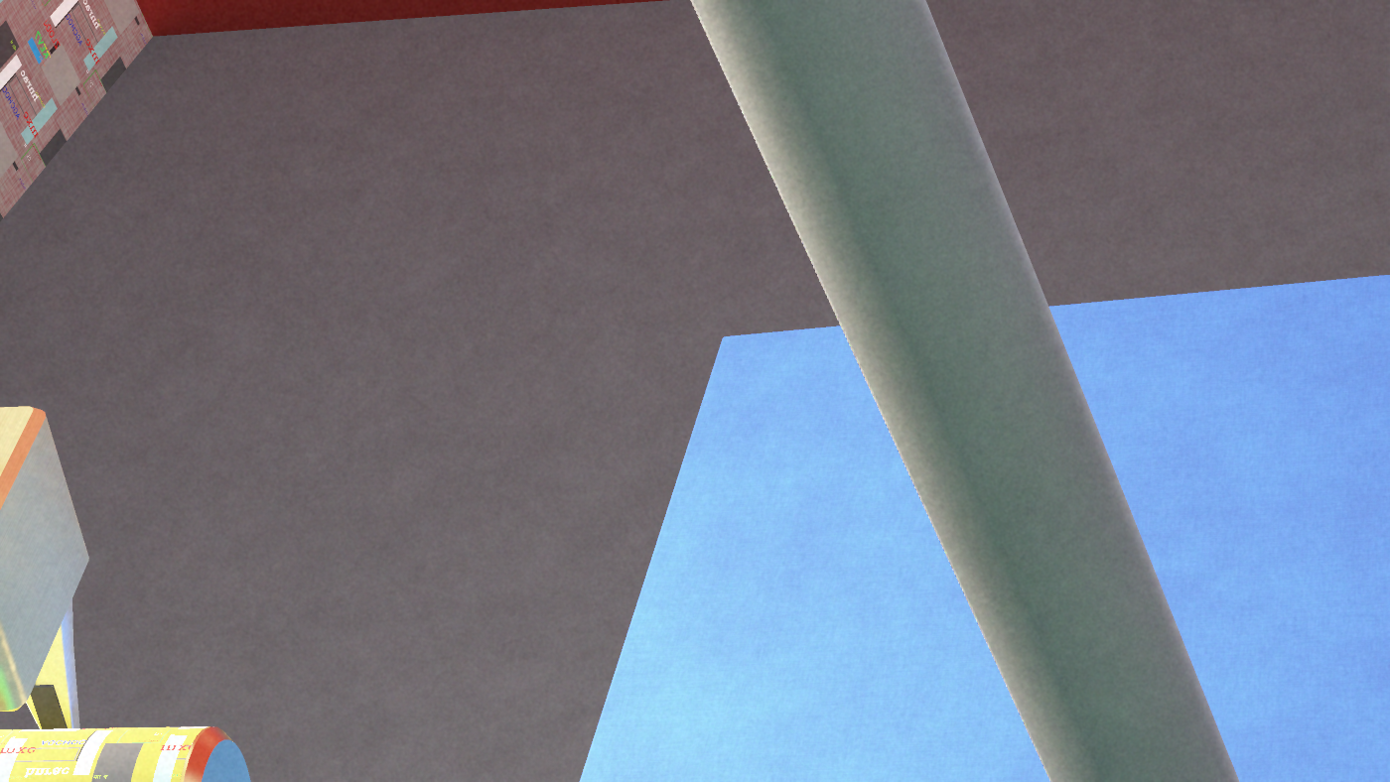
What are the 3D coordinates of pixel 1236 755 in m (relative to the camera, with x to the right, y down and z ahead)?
(0.226, 0.152, 1.145)

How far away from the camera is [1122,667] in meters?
0.769

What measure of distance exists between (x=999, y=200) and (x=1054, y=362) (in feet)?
0.163

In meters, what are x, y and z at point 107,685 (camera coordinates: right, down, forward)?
(-0.588, 0.295, 2.753)

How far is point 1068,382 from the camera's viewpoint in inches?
28.65

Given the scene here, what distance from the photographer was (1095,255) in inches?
112.15

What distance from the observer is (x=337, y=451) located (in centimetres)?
295.8

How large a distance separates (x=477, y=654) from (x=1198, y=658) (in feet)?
4.932

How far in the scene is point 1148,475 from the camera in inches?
51.05

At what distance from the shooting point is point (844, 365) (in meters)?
1.431

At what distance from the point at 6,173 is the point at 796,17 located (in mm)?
3094

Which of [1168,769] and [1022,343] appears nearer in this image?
[1022,343]

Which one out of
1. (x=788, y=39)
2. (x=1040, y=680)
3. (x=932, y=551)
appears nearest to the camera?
(x=788, y=39)

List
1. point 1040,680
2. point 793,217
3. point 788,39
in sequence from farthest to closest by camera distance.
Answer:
point 1040,680 > point 793,217 > point 788,39

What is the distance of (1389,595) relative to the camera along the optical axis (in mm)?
1192

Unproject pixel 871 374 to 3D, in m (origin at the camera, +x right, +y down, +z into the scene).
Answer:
(0.046, -0.004, 0.717)

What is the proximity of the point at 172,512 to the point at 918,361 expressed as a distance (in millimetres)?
2341

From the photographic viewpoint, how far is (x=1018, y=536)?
0.736 m

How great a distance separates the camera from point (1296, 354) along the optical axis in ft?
4.381

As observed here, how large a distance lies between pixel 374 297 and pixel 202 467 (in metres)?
0.309

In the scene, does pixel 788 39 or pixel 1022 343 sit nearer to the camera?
pixel 788 39

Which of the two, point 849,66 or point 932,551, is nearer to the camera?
point 849,66

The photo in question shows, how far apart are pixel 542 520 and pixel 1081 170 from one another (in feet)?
2.342
